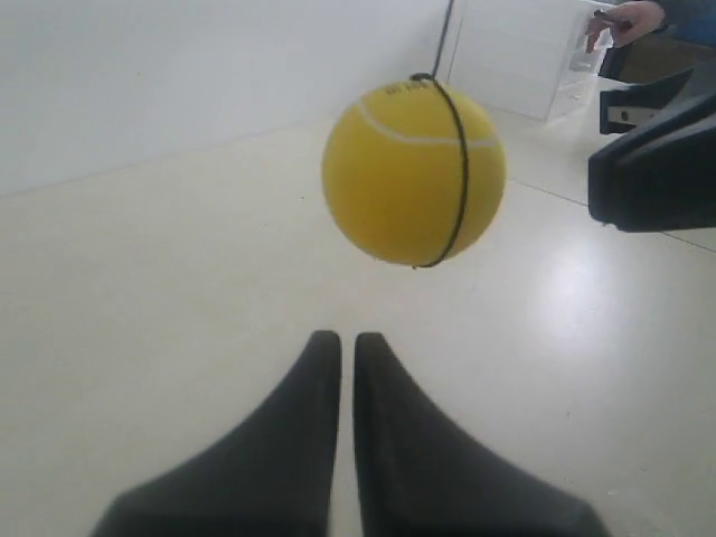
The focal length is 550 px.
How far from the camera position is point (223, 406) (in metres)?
0.332

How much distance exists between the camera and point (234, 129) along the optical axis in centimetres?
70.9

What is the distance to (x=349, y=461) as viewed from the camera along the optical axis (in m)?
0.315

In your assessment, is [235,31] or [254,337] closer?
[254,337]

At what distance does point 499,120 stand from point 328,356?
3.203 ft

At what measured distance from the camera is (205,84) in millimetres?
639

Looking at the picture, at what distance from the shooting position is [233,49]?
2.130 feet

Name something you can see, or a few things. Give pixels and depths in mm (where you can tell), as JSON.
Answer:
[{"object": "white cabinet", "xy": [526, 57], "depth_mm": 1059}, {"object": "ball", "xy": [414, 178]}]

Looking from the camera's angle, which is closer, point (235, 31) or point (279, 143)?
point (235, 31)

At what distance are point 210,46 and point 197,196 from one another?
0.179 meters

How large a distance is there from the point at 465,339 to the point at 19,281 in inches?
13.21

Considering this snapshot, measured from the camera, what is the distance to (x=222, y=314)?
0.407 m

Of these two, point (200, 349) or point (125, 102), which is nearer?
point (200, 349)

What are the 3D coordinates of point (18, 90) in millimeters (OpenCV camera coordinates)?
(-291, -132, 480)

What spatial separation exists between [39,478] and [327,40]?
2.149 feet

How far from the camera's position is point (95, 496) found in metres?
0.273

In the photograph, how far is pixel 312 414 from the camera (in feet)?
0.264

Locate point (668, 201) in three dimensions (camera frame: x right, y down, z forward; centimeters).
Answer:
(9.3, -1.2, 16.6)
